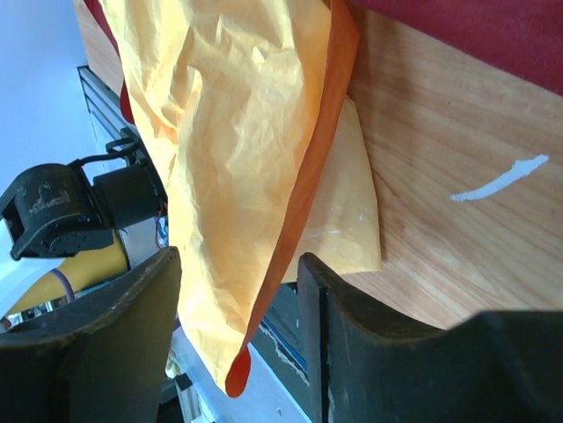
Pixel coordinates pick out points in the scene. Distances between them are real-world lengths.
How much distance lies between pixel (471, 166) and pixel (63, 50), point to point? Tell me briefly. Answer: roughly 62.1cm
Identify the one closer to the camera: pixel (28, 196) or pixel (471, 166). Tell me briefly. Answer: Should be pixel (471, 166).
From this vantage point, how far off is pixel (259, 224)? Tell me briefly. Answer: I'd say 14.3cm.
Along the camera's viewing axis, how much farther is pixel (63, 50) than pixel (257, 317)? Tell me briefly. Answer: Roughly 39.8cm farther from the camera.
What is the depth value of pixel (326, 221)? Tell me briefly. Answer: It's roughly 16.4cm from the lens.
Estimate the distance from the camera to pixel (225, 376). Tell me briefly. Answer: I'd estimate 15.2cm.
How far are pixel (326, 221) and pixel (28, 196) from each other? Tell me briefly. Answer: I get 29.5cm.
